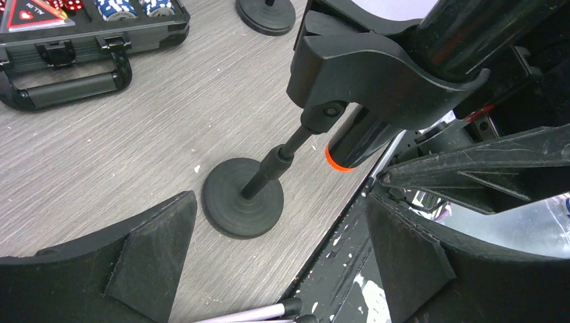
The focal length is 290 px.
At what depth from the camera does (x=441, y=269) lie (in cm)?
7.7

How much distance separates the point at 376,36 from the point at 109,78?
0.351 meters

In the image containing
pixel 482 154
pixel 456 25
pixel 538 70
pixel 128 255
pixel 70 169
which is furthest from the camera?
pixel 70 169

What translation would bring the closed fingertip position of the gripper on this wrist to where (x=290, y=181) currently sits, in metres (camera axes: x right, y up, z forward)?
(0.011, -0.010, 0.279)

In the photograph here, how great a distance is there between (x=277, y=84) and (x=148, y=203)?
0.276m

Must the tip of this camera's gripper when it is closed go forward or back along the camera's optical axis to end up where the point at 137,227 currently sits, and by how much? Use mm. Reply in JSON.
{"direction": "back", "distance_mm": 55}

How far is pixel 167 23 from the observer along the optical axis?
38.6 centimetres

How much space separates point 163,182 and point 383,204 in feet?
1.015

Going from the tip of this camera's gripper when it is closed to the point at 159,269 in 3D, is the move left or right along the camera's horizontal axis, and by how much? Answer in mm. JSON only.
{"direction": "left", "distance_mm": 43}

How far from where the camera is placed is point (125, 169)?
0.353m

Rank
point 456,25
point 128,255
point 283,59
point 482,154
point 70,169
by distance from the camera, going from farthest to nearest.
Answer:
1. point 283,59
2. point 70,169
3. point 482,154
4. point 456,25
5. point 128,255

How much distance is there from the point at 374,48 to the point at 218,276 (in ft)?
1.011

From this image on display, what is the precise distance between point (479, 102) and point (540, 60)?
0.036 m

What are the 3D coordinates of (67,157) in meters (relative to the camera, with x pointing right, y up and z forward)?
(-0.253, 0.005, 0.335)

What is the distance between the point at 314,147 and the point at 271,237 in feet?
0.531

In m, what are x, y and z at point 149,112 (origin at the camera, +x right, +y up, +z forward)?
(-0.183, 0.068, 0.391)

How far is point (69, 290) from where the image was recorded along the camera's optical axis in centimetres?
6.2

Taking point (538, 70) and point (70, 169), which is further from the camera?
point (70, 169)

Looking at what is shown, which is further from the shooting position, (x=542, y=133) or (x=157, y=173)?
(x=157, y=173)

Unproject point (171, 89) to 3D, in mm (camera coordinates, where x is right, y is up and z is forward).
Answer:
(-163, 104, 415)

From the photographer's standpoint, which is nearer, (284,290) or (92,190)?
(92,190)

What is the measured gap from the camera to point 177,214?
0.402ft

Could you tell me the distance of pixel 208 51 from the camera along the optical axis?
464 millimetres

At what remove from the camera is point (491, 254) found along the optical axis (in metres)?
0.067

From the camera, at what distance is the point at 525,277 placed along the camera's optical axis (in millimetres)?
51

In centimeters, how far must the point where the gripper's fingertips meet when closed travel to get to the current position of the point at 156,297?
7.0

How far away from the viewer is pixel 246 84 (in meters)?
0.466
